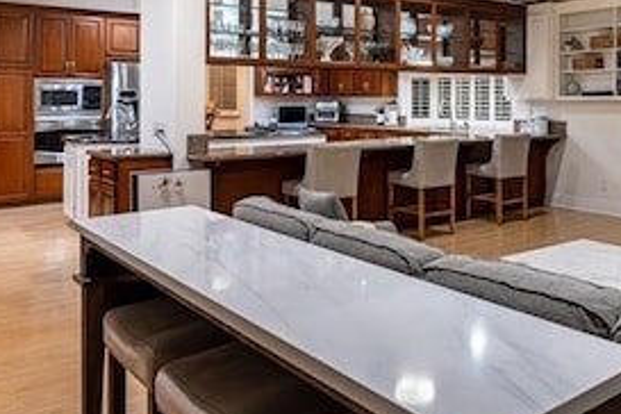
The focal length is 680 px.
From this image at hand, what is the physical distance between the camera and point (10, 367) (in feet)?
12.4

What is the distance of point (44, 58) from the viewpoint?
27.1 feet

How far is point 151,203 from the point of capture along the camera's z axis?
5.19 metres

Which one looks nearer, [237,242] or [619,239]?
[237,242]

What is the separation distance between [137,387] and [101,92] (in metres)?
5.78

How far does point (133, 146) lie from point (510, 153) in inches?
133

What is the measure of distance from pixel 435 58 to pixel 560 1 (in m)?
1.64

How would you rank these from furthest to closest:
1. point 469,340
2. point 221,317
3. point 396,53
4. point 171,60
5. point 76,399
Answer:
point 396,53, point 171,60, point 76,399, point 221,317, point 469,340

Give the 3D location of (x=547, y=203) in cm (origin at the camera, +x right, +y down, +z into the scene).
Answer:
(266, -2, 735)

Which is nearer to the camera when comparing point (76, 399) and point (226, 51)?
point (76, 399)

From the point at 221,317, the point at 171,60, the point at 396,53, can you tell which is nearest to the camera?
the point at 221,317

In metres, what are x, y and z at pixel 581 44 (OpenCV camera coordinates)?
(2.96, -1.76, 6.87)

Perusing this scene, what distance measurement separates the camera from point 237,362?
1845mm

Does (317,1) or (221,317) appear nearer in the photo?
(221,317)

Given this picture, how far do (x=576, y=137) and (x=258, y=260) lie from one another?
19.8 ft

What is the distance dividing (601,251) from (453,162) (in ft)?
7.52

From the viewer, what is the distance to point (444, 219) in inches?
262

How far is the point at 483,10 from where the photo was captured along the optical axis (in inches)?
272

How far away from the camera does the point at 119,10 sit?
28.1ft

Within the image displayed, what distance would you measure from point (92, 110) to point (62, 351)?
517cm

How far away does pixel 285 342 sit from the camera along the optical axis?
4.26 ft

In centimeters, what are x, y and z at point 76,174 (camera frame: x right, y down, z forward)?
(-208, -36, 692)

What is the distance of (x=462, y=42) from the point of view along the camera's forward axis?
6863 millimetres
